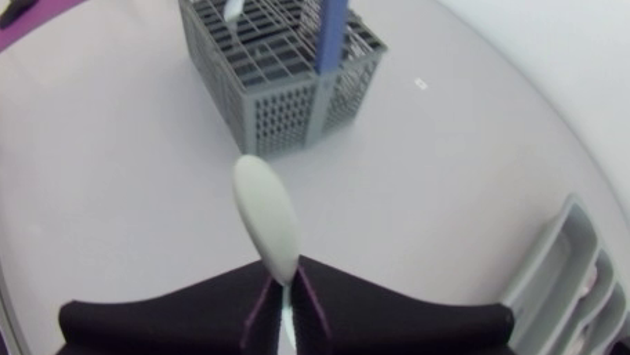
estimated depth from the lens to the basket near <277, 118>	0.273 m
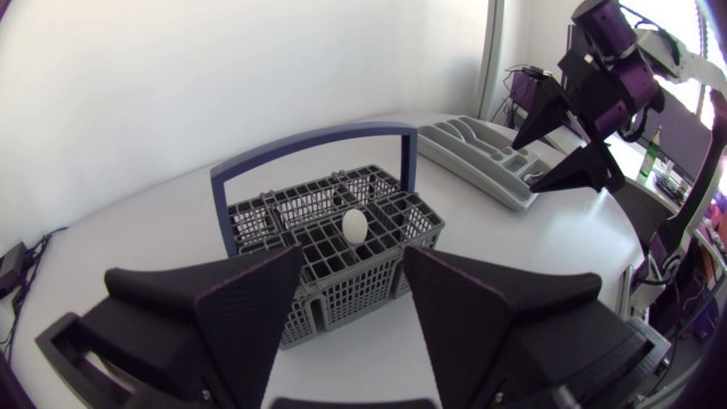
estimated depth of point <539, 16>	1.337 m
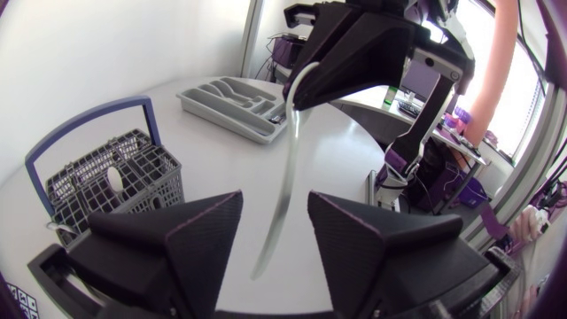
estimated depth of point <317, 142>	0.633 m
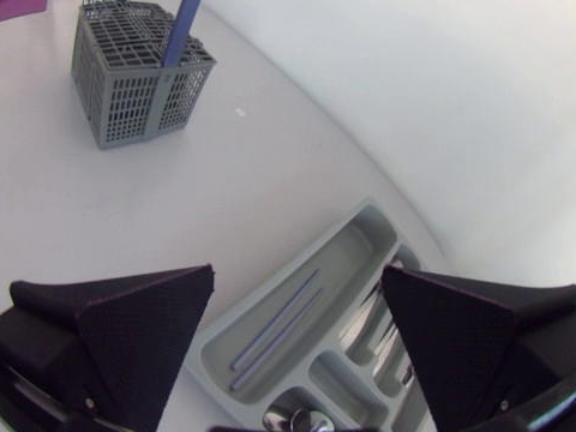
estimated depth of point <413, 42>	0.471 m
